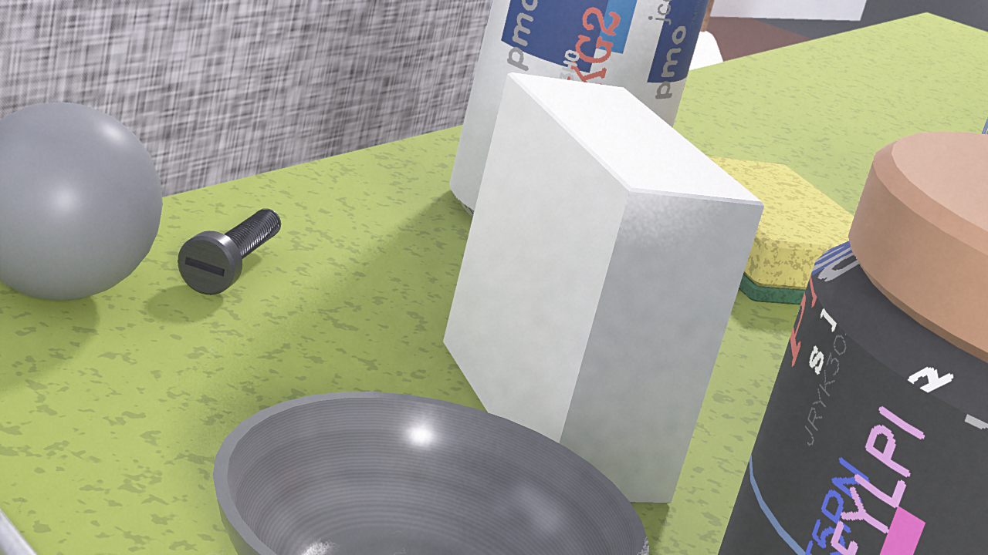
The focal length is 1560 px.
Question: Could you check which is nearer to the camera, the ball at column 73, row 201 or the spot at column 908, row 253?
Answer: spot at column 908, row 253

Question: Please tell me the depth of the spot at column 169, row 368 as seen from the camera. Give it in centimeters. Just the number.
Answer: 43.3

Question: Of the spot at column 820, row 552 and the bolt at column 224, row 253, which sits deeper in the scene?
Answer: bolt at column 224, row 253

